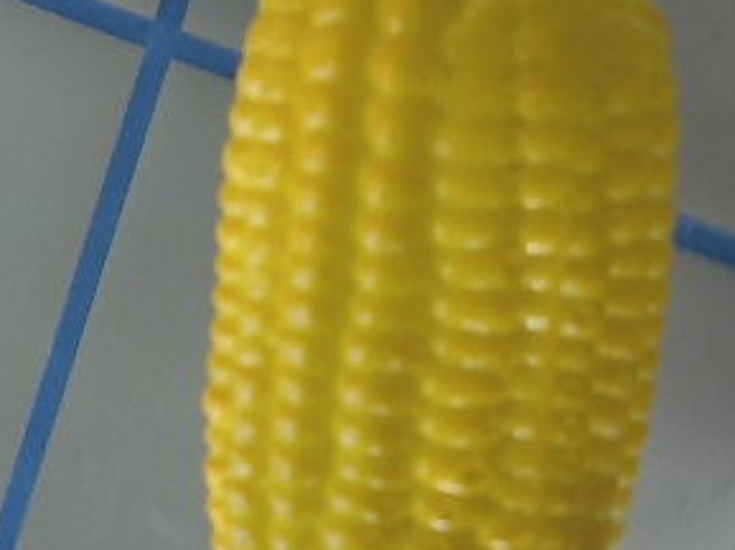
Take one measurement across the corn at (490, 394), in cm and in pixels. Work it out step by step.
True span ≈ 5.2 cm
Edges: (210, 373), (646, 407)
Apparent span = √((646 - 210)² + (407 - 373)²) = 437 px
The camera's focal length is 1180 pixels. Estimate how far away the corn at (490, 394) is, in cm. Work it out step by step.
Depth = focal length · true span / apparent span = 1180 · 5.2 / 437 = 14.0 cm
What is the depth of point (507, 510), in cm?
13.1
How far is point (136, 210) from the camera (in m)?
0.404
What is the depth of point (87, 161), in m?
0.406
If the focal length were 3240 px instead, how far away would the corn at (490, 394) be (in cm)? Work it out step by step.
Depth = focal length · true span / apparent span = 3240 · 5.2 / 437 = 38.6 cm
